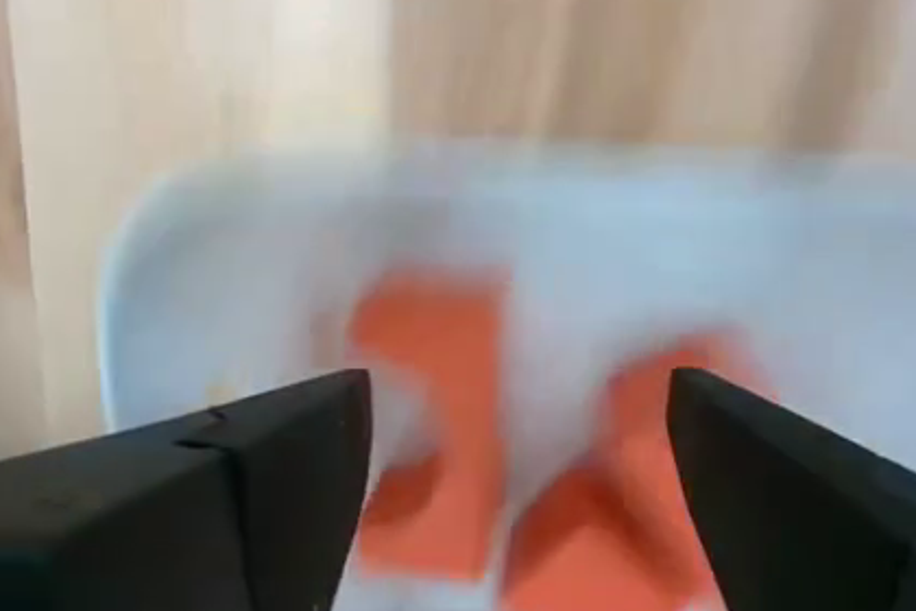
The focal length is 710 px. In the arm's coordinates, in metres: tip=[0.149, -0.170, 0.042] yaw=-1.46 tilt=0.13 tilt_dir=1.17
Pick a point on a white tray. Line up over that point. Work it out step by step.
White tray: at (186, 254)
Spot straight below the gripper: (530, 291)
Error right in the picture: about -0.085 m
Error up in the picture: about 0.007 m
Picture right, in the arm's axes = (cos(yaw), sin(yaw)) = (cos(-1.46), sin(-1.46)) = (0.111, -0.994)
Picture up, in the arm's axes = (-sin(yaw), cos(yaw)) = (0.994, 0.111)
Move = error right * picture right + error up * picture up = -0.085 * (0.111, -0.994) + 0.007 * (0.994, 0.111) = (-0.002, 0.085) m
Target = tip + move = (0.149, -0.170) + (-0.002, 0.085) = (0.147, -0.085) m
Distance to move = sqrt((-0.002)^2 + 0.085^2) = 0.085 m
Lined up already (within 0.02 m)? 0.085 >= 0.02, so no
